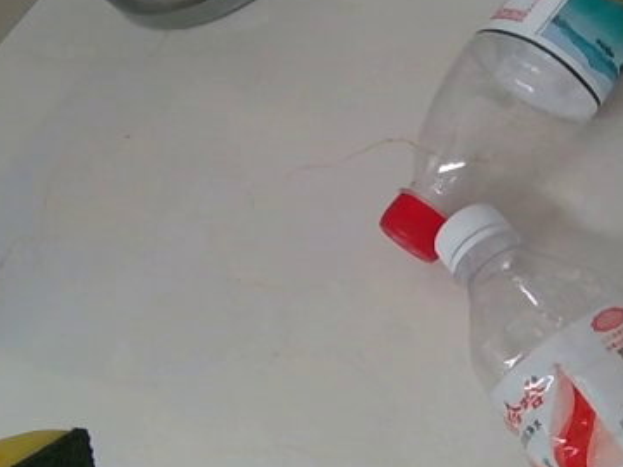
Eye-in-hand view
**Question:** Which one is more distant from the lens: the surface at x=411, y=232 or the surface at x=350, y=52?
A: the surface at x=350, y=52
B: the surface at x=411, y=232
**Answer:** A

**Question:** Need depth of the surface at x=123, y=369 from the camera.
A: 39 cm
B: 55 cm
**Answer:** A

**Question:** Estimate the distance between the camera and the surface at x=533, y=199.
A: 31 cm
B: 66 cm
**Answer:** A

